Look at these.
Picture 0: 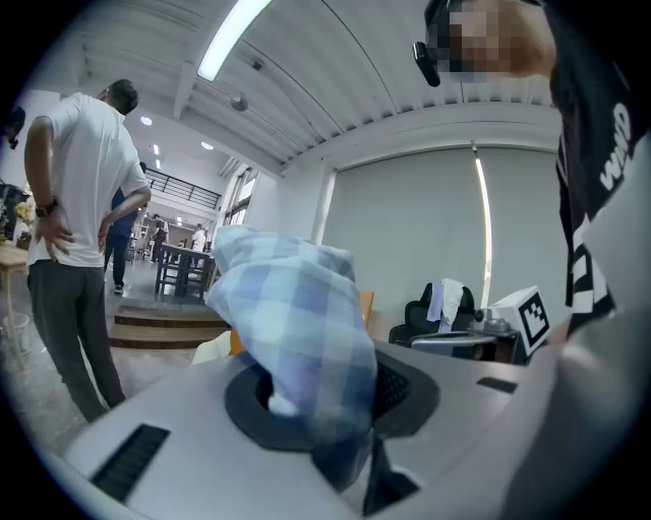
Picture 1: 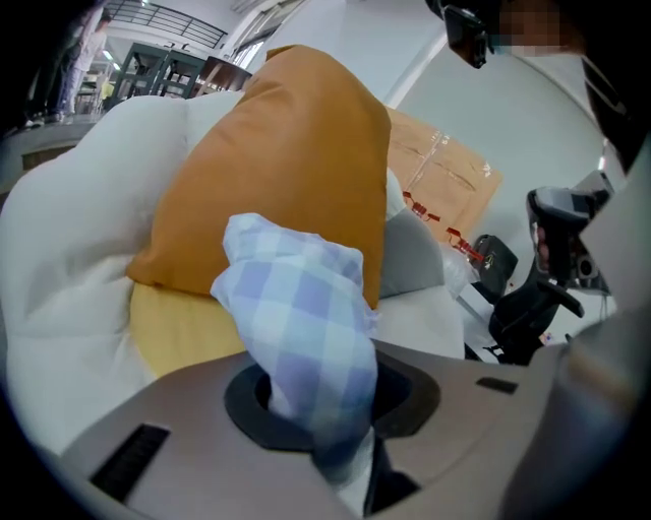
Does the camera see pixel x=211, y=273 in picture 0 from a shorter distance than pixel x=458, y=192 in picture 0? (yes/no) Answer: No
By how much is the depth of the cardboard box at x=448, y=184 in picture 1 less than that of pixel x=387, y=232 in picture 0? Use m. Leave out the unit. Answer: 0.78
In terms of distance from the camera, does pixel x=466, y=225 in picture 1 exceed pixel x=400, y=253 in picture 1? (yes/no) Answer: Yes
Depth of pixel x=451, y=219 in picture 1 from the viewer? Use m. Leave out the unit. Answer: 0.67
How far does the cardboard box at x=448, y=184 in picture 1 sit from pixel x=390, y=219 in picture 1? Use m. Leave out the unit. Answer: 0.58
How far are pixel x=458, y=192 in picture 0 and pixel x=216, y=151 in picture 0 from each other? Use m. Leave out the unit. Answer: 7.00
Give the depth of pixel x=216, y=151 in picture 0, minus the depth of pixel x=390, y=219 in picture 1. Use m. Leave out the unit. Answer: 3.71
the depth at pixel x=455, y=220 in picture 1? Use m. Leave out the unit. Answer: 0.66
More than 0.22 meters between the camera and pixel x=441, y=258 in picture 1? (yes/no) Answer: Yes
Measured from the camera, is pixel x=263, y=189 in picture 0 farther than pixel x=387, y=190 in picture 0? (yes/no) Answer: Yes
